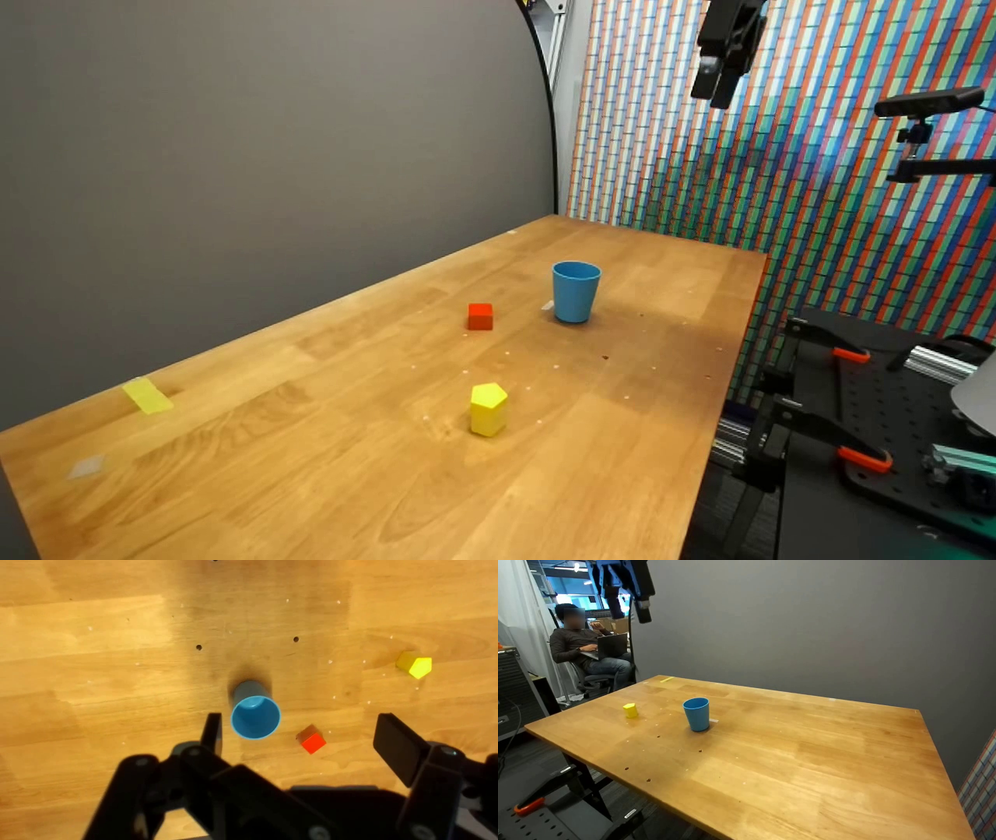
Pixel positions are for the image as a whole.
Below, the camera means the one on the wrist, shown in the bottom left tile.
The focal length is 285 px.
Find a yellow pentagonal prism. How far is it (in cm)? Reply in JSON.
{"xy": [415, 665], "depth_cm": 49.3}
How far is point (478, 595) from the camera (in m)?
0.476
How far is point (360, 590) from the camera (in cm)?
45.5
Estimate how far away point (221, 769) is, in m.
0.099
